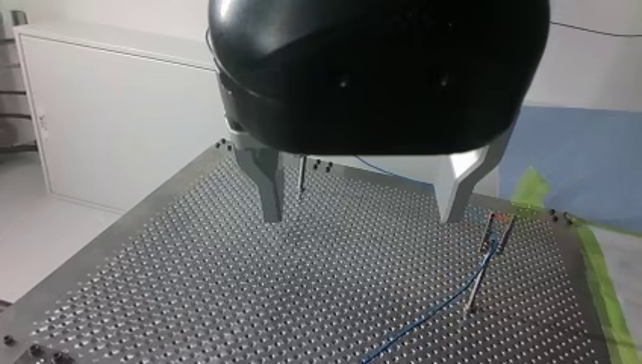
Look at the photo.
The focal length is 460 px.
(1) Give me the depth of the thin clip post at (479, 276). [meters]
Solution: The distance from the camera to the thin clip post at (479, 276) is 0.67 metres.
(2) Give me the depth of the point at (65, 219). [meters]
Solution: The distance from the camera to the point at (65, 219) is 1.95 metres.
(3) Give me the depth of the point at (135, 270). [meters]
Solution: The distance from the camera to the point at (135, 270) is 0.68 metres.
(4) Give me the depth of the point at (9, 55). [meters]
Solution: The distance from the camera to the point at (9, 55) is 2.01 metres.
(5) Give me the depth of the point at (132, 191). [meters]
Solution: The distance from the camera to the point at (132, 191) is 1.92 metres.
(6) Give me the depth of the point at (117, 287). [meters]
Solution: The distance from the camera to the point at (117, 287) is 0.64 metres.
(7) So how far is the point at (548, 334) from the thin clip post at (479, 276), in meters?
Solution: Between the point at (548, 334) and the thin clip post at (479, 276), the distance is 0.13 metres.
